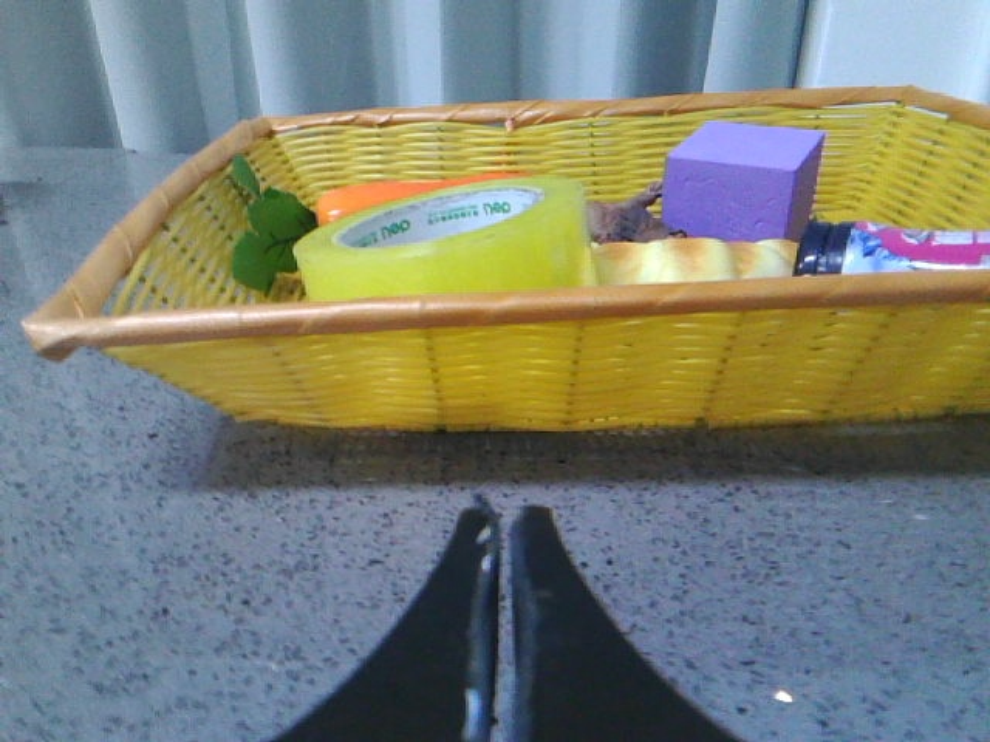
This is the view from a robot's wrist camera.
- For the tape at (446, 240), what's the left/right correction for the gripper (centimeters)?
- 1.7cm to the left
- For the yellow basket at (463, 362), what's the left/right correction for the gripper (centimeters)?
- 1.1cm to the left
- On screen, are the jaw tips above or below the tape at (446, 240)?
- below
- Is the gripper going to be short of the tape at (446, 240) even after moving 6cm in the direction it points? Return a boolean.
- true
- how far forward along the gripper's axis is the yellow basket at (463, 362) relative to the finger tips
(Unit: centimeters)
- 11.7cm
